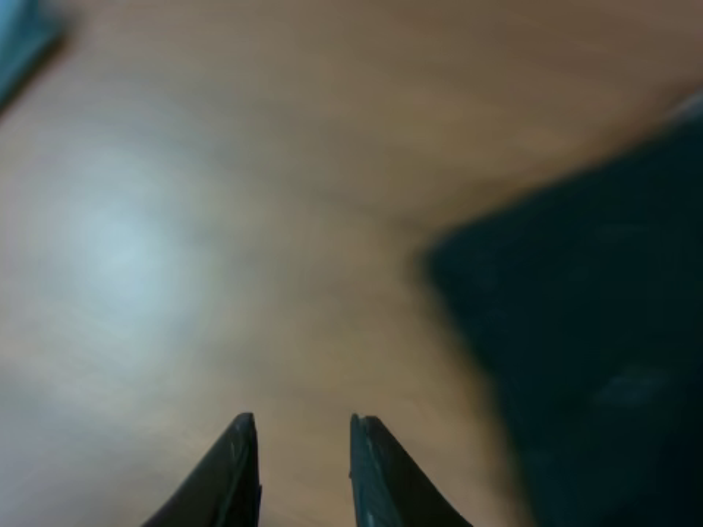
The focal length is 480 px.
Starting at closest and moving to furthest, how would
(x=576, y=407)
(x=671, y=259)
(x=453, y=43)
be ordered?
(x=576, y=407) < (x=671, y=259) < (x=453, y=43)

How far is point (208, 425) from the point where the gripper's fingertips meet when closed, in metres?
0.15

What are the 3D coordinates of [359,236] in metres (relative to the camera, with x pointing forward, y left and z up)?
(0.255, -0.004, 0.015)

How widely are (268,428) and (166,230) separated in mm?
118

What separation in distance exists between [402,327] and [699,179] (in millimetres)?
182

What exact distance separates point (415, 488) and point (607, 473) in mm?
207

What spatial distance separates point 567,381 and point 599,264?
64 mm

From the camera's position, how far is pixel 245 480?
2.89 inches

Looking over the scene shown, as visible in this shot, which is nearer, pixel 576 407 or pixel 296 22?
pixel 576 407

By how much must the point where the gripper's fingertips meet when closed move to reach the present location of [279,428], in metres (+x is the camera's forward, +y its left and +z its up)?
(0.132, 0.027, -0.045)

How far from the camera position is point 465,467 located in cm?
22.6

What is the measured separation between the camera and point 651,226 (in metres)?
0.26

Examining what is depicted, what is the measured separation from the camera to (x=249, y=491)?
8.0 centimetres

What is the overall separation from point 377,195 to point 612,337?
0.454 ft

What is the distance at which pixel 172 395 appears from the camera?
22.8 cm

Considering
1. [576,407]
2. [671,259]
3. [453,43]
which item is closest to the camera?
[576,407]

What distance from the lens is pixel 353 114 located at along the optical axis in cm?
27.6

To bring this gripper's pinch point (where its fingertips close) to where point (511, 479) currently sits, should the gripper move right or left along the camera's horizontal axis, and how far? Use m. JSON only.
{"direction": "right", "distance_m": 0.081}

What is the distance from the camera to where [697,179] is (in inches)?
10.64

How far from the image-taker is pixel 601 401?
23.6cm

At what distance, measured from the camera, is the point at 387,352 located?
23.9cm

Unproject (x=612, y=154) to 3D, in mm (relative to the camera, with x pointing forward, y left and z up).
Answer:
(275, -145, 61)

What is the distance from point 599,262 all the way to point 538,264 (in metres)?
0.03

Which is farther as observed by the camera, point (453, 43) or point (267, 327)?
point (453, 43)

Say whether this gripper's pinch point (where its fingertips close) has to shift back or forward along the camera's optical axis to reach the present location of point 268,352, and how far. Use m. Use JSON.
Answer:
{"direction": "forward", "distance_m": 0.142}

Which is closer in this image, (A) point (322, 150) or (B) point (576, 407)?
(B) point (576, 407)

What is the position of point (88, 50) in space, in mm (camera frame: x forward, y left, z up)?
(282, 164, 133)
